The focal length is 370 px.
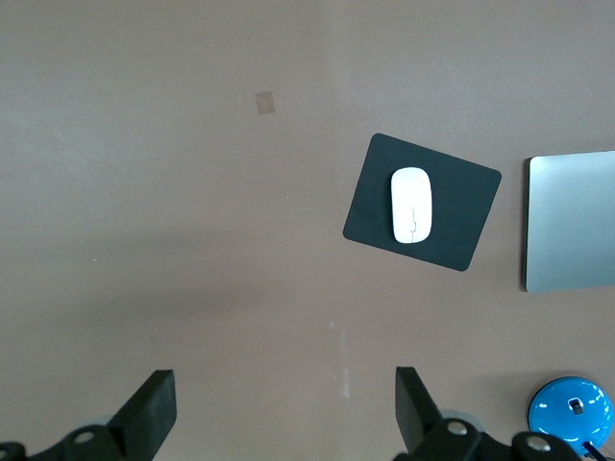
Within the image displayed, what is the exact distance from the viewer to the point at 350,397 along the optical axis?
2.026 feet

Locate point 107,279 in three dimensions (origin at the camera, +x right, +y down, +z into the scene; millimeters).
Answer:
(-313, 68, 570)

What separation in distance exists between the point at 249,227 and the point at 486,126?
1.257 feet

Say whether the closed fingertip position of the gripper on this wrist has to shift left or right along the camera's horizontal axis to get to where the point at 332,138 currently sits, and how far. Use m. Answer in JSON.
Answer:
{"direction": "right", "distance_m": 0.043}

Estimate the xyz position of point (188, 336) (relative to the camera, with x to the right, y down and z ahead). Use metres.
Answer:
(-0.193, 0.162, 0.590)

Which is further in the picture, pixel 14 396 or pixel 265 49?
pixel 14 396

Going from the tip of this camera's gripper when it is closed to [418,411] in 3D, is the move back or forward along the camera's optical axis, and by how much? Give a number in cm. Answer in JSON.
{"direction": "back", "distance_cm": 4.9}

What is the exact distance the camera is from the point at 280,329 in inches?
23.34

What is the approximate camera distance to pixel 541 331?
607mm

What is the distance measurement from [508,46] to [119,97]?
1.839 feet

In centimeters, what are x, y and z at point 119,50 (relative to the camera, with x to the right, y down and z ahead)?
(-26.6, -25.7, 51.4)

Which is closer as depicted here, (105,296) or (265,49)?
(265,49)

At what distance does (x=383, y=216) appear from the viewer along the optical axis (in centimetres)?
56.6

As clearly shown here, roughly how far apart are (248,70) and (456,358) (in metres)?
0.554

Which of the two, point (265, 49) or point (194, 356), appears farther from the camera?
point (194, 356)

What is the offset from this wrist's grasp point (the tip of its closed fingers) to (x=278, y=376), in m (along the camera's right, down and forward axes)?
(-0.042, 0.169, 0.442)

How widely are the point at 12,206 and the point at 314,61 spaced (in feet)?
1.610

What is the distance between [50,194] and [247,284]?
0.319 meters

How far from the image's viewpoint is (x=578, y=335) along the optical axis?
0.611 m

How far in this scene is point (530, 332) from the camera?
1.991 ft

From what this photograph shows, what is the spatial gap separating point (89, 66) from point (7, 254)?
30.8 centimetres

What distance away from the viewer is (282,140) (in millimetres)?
542

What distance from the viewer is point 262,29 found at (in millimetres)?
515

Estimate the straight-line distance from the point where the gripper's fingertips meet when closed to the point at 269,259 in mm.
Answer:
412

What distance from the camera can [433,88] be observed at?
1.759 feet
